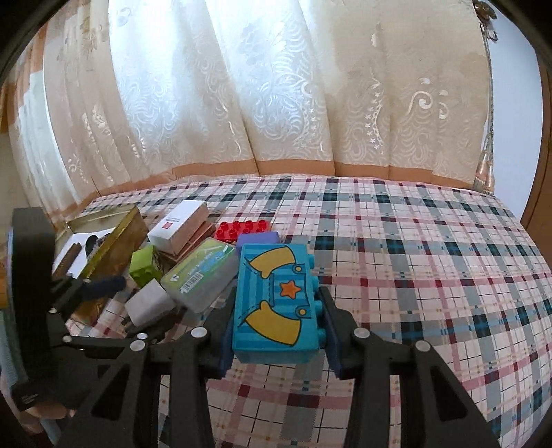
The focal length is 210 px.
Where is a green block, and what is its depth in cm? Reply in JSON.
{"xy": [144, 268], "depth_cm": 19.3}
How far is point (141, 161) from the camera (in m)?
0.420
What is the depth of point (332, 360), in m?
0.075
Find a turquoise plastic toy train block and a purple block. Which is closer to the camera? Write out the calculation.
Turquoise plastic toy train block: at (276, 310), depth ≈ 9.5 cm
Purple block: at (267, 237), depth ≈ 19.6 cm
Comparison: 9.5 < 19.6
Answer: turquoise plastic toy train block
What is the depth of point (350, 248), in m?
0.224
